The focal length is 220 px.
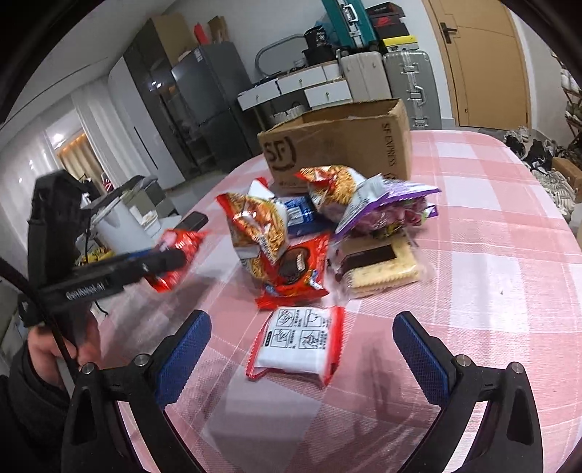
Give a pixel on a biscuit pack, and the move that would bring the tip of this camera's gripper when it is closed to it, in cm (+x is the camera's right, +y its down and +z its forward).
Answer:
(378,266), offset (5.9, -2.4, 3.9)

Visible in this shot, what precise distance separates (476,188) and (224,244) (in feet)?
1.137

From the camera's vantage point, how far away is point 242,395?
0.451 feet

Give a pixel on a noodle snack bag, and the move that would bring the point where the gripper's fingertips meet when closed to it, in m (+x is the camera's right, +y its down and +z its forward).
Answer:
(258, 226), offset (-0.033, -0.055, 0.034)

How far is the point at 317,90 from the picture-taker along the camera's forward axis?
4.531 feet

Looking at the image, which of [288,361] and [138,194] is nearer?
[288,361]

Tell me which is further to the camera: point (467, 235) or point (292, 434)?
point (467, 235)

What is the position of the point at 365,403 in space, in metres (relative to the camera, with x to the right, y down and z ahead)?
(0.039, 0.093, 0.109)

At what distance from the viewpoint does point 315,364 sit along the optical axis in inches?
5.07

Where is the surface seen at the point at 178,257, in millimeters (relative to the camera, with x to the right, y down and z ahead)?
(-110, 6, 178)

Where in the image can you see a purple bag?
(386,207)

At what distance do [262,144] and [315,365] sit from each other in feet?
0.912

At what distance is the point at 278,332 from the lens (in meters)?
0.155

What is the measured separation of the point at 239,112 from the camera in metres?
1.684

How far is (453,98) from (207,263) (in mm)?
2330

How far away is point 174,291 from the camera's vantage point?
26.3 centimetres

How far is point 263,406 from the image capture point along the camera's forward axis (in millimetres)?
127

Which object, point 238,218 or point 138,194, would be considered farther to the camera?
point 138,194

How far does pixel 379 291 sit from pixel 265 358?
9.9 cm

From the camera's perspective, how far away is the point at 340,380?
0.127 m
